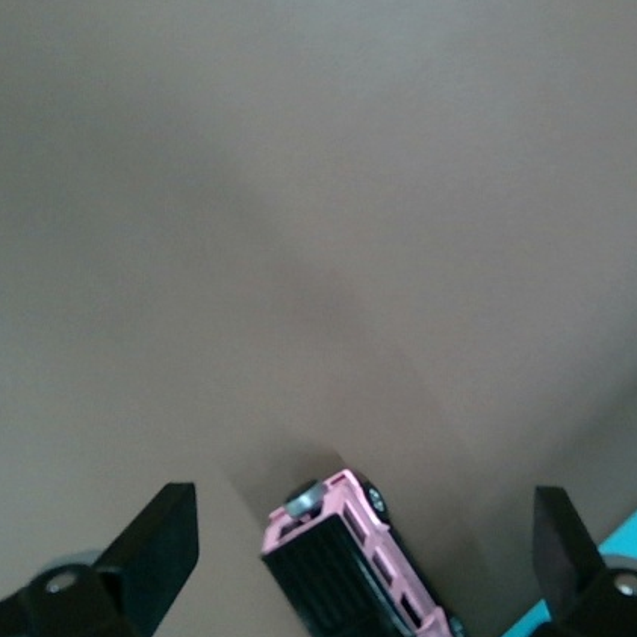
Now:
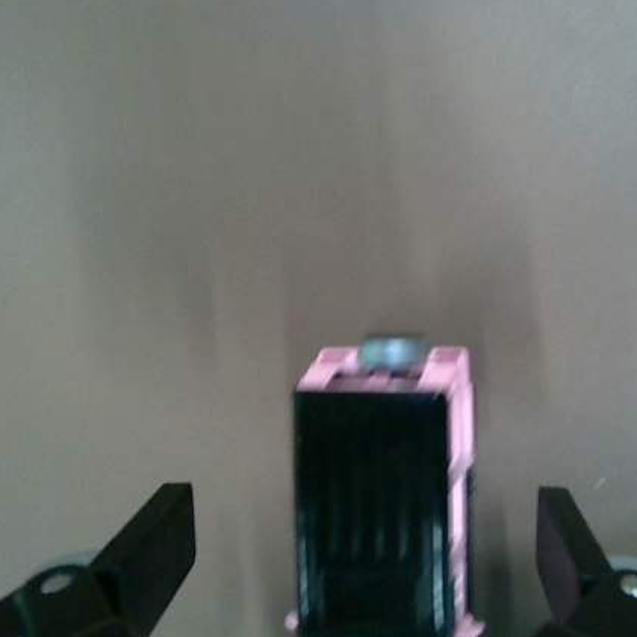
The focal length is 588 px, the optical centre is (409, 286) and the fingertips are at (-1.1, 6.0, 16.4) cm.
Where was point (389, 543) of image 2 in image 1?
[353, 605]
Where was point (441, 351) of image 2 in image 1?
[332, 481]
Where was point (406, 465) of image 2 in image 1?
[337, 560]
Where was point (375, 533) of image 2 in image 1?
[343, 604]
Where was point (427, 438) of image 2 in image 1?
[338, 542]
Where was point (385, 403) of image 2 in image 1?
[309, 534]
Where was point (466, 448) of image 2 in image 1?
[376, 523]
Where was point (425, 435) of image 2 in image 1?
[336, 541]
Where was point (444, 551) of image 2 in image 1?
[384, 594]
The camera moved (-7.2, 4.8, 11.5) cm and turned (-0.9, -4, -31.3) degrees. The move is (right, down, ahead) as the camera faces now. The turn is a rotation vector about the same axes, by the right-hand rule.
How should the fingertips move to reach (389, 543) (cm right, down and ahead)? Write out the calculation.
Match in image 1: (353, 605)
Lens distortion: small
With the camera's turn undone = (353, 605) rotated by (0.9, 4, 31.3) degrees = (241, 526)
Disparity in x = 241 - 389 = -148 px
Pixels from centre = 241 - 409 = -168 px
Depth = (focal length · move right - pixels from centre · move ahead) / disparity = (588 · (-7.2) - (-168) · 11.5) / (-148) = (-4233.6 - (-1932)) / (-148) = -2301.6 / (-148) = 15.6 cm
Right of the camera = (x - centre x) · depth / focal length = (389 - 409) · 15.6 / 588 = -0.5 cm
Down from the camera = (y - centre y) · depth / focal length = (543 - 286) · 15.6 / 588 = 6.8 cm
Offset = (right, down, depth) - fingertips = (-0.5, 6.8, 15.6) - (-1.1, 6.0, 16.4) = (0.6, 0.8, -0.8) cm
If I closed now, would that point be between the fingertips? yes
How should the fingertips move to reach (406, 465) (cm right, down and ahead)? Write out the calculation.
Match in image 1: (337, 560)
Lens distortion: small
With the camera's turn undone = (337, 560) rotated by (0.9, 4, 31.3) degrees = (250, 481)
Disparity in x = 250 - 406 = -156 px
Pixels from centre = 250 - 409 = -159 px
Depth = (focal length · move right - pixels from centre · move ahead) / disparity = (588 · (-7.2) - (-159) · 11.5) / (-156) = (-4233.6 - (-1828.5)) / (-156) = -2405.1 / (-156) = 15.4 cm
Right of the camera = (x - centre x) · depth / focal length = (406 - 409) · 15.4 / 588 = -0.1 cm
Down from the camera = (y - centre y) · depth / focal length = (465 - 286) · 15.4 / 588 = 4.7 cm
Offset = (right, down, depth) - fingertips = (-0.1, 4.7, 15.4) - (-1.1, 6.0, 16.4) = (1.0, -1.3, -1.0) cm
If I closed now, would that point be between the fingertips? maybe
